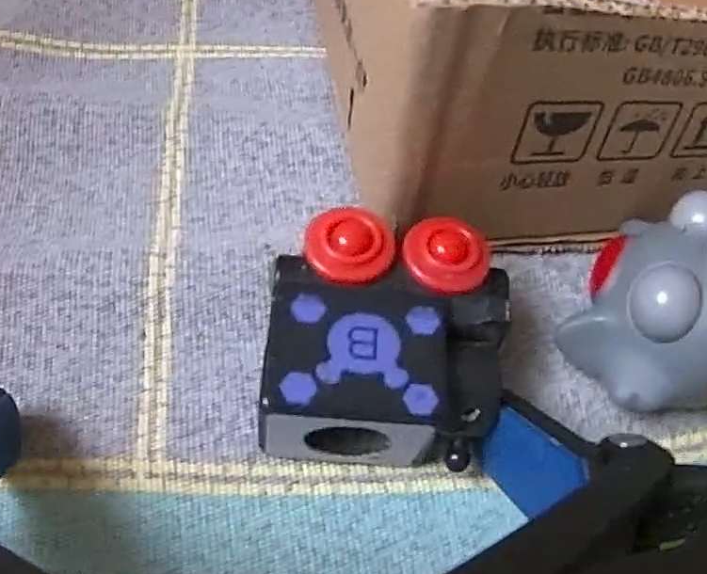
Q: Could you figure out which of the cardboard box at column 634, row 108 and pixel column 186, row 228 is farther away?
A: It would be pixel column 186, row 228.
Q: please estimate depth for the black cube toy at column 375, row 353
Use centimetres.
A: About 13.6 cm.
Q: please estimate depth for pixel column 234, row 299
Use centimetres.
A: It's about 17.0 cm away.
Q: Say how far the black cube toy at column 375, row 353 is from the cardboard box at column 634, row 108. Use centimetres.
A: Roughly 8.5 cm.
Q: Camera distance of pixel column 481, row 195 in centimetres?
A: Somewhere near 16.7 cm.
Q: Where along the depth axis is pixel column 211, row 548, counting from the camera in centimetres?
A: Depth: 13.5 cm.
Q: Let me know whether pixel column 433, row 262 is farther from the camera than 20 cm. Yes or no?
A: No
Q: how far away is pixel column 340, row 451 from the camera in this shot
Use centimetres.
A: The depth is 14.3 cm.
